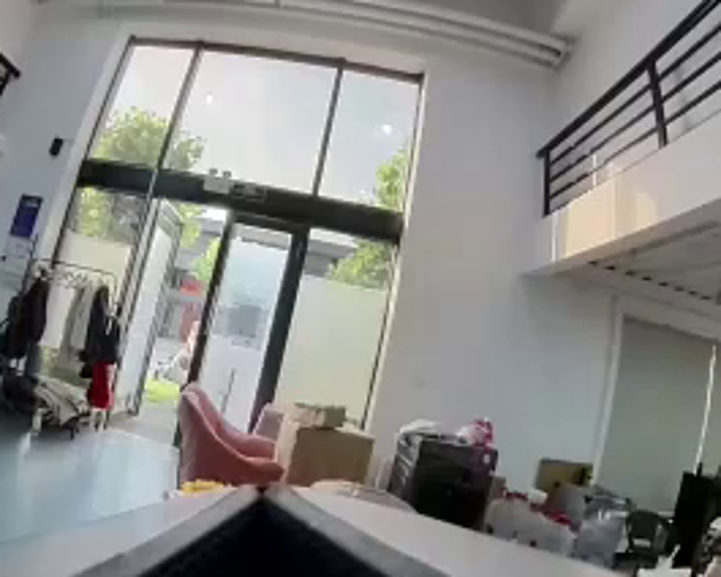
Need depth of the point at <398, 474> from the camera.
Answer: 2969 millimeters.
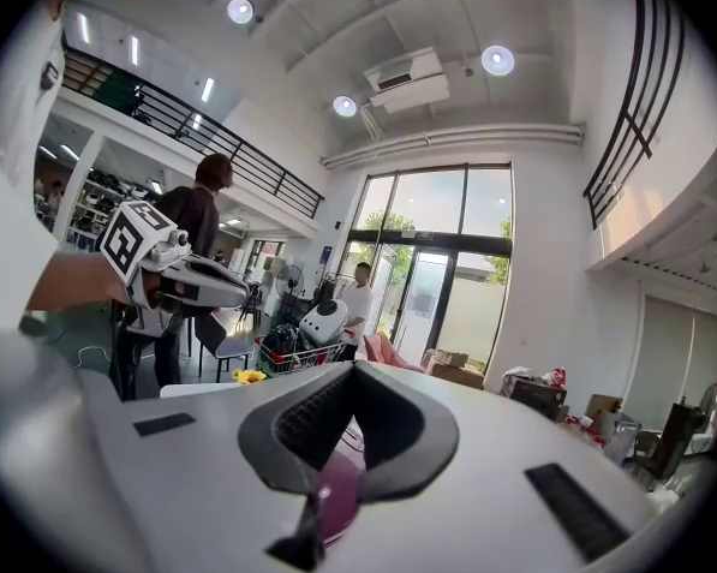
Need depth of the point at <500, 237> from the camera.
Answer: 2547 millimeters.
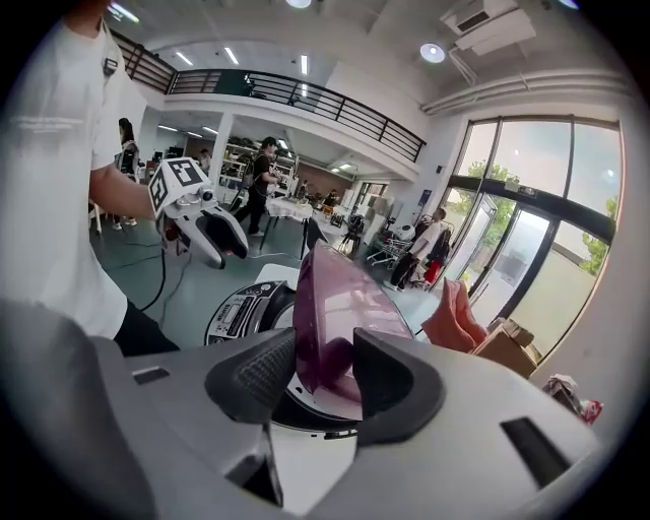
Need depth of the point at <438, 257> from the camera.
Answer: 2565 millimeters.
